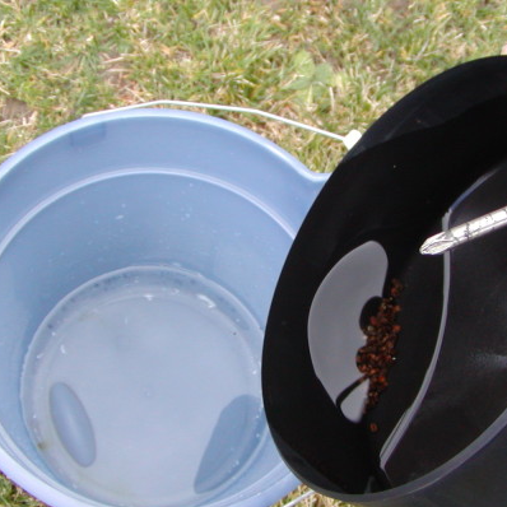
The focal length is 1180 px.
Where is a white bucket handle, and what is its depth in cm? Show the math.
Position in the image: (245, 110)
Edges: (84, 115), (359, 135)
Span in pixels = sqrt((359 - 84)^2 + (135 - 115)^2) = 276 px
Physical span: about 19.5 cm
Depth = focal length * physical span / span in pixels = 1180 * 19.5 / 276 = 83.4 cm
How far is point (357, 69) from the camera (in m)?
1.00
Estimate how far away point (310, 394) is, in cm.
72.4
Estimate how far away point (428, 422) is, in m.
0.71
